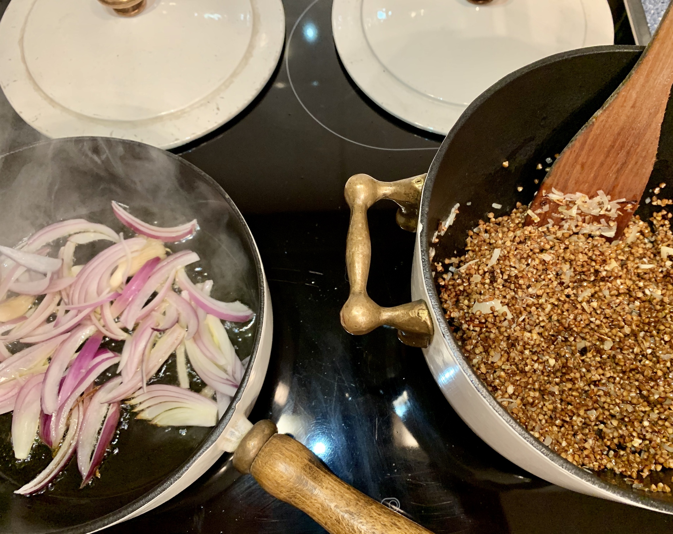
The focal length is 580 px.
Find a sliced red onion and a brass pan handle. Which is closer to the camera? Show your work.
Sliced red onion: at (93, 426), depth ≈ 34.1 cm
Brass pan handle: at (360, 261), depth ≈ 28.5 cm
Depths: 28.5 < 34.1
Closer to the camera: brass pan handle
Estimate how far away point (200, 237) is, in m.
0.393
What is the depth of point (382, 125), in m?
0.430
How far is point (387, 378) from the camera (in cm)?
37.2
